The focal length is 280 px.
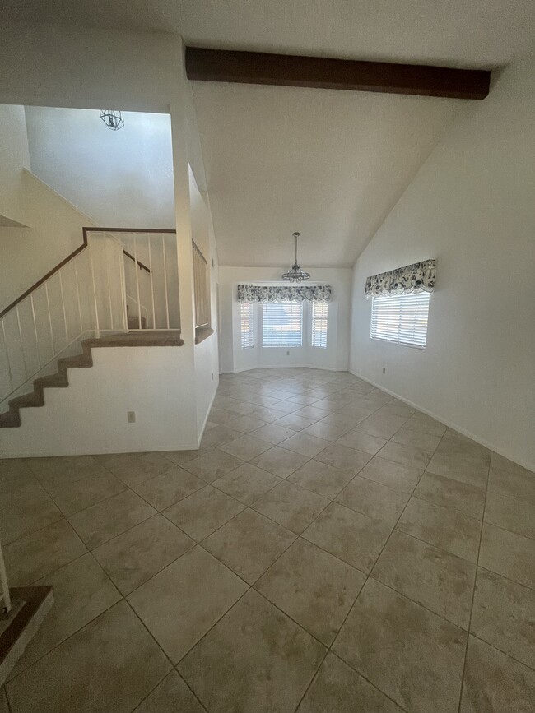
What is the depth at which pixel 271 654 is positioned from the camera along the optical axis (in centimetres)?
112

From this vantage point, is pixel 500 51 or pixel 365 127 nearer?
pixel 500 51

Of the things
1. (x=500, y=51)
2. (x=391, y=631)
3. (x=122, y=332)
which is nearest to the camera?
(x=391, y=631)

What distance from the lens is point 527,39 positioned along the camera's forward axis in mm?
2213

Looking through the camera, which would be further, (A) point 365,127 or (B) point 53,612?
(A) point 365,127

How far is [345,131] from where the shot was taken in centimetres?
317

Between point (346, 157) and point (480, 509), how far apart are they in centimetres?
393

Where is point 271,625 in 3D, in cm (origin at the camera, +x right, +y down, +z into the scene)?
(2, 119, 122)

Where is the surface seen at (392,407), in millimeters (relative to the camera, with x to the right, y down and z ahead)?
(1827, 748, 4055)

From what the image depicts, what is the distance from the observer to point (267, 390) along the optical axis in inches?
193

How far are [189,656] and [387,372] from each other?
4.44 meters

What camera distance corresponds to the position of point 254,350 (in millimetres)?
6645

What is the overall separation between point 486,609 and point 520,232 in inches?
115

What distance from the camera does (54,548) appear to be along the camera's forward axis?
1.63 m

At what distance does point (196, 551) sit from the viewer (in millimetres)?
1602

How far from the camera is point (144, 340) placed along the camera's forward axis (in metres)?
2.58

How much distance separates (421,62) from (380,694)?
426cm

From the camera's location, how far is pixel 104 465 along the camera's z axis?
2.50 metres

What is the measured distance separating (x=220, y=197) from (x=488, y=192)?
10.7ft

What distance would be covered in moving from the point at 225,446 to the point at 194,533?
1.15 metres

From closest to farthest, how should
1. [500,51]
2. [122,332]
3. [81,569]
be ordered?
[81,569], [500,51], [122,332]

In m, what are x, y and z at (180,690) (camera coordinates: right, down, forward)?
(-0.32, 1.22, 1.01)

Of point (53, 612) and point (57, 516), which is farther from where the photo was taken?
point (57, 516)
